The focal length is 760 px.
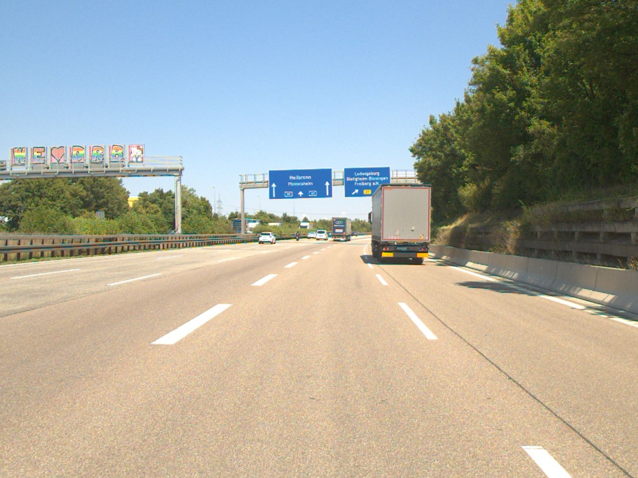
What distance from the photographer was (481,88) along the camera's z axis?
36143mm

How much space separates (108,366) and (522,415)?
4657mm

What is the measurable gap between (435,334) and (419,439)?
6385mm

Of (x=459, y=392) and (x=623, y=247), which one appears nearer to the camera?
(x=459, y=392)

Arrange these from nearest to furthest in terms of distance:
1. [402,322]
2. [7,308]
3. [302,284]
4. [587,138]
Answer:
[402,322] → [7,308] → [302,284] → [587,138]

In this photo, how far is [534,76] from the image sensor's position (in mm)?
34784

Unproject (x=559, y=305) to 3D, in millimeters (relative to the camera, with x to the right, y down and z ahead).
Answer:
(5508, 1440, 17402)

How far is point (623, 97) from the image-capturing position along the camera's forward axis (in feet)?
78.7

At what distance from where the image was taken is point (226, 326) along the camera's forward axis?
12.7 m

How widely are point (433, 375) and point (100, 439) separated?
3955mm

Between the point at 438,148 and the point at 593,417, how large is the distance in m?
57.6

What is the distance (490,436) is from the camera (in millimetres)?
5954

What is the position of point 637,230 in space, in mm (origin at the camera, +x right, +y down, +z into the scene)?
(8243, -219, 19610)

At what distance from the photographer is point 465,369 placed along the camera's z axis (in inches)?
349

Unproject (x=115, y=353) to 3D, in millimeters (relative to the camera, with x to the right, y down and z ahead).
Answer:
(-2600, 1393, 9792)

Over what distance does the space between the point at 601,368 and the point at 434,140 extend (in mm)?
54770

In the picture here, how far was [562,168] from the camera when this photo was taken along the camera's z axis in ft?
100.0

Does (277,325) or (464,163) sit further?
(464,163)

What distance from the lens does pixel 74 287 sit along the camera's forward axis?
2038 cm

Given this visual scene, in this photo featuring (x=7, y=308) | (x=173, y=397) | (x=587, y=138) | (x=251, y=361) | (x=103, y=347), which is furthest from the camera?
(x=587, y=138)

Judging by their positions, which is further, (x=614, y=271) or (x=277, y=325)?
(x=614, y=271)

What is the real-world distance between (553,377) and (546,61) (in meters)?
21.2

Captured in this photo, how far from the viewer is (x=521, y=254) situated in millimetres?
31452
